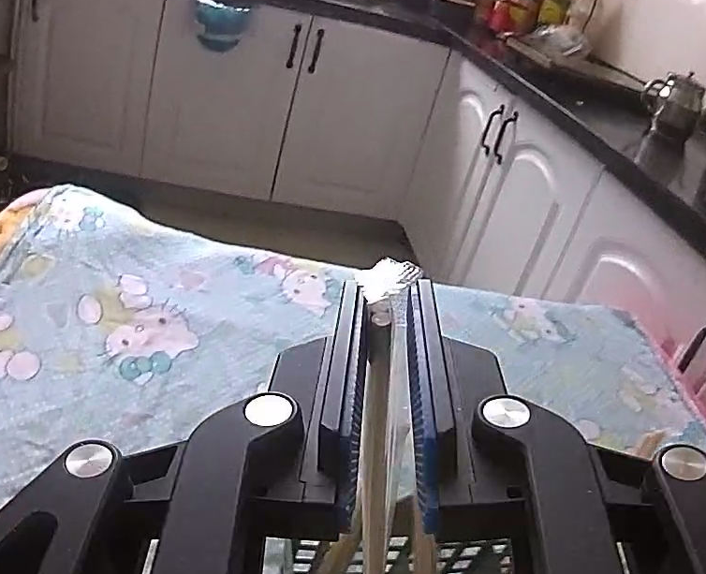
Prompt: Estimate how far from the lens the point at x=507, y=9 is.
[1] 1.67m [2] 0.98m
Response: [1]

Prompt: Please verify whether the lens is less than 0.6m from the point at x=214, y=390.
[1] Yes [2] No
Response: [1]

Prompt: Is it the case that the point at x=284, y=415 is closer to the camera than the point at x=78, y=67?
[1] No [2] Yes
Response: [2]

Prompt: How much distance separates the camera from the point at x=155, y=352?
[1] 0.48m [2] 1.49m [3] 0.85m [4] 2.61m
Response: [1]

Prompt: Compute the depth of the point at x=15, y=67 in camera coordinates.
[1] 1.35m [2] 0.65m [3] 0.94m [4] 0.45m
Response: [1]

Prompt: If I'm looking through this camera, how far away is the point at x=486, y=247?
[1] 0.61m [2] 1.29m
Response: [2]

